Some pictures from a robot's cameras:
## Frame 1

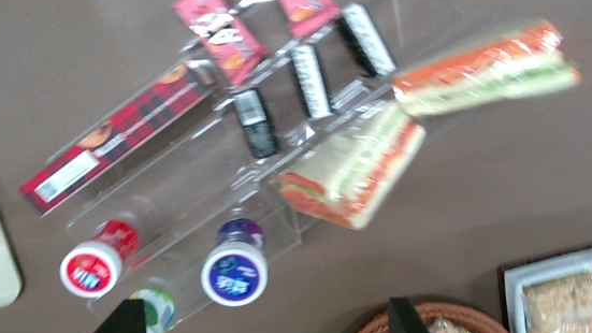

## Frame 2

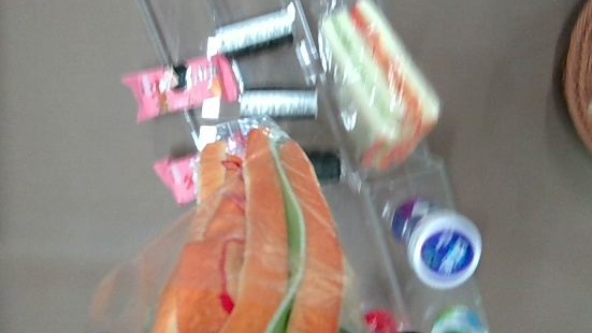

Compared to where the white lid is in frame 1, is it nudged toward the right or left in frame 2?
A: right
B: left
A
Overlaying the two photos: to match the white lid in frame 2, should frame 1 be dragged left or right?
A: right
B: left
A
